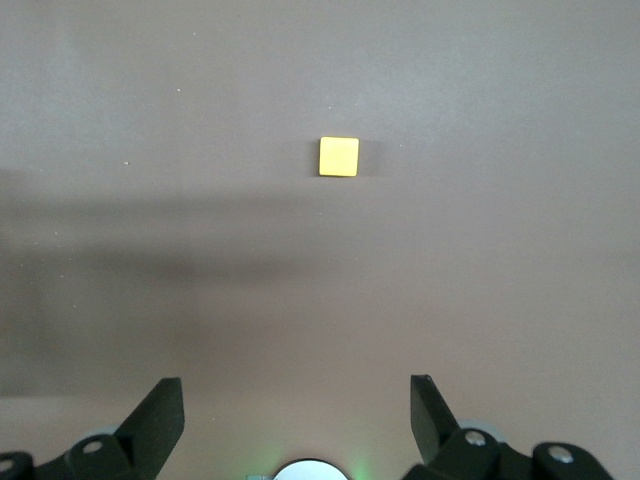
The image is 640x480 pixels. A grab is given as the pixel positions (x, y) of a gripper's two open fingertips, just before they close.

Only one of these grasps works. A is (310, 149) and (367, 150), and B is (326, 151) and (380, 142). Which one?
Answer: A

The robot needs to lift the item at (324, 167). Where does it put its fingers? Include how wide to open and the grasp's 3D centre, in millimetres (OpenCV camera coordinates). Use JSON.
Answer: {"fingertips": [[314, 156], [363, 157]], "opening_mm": 70, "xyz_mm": [23, -121, 552]}

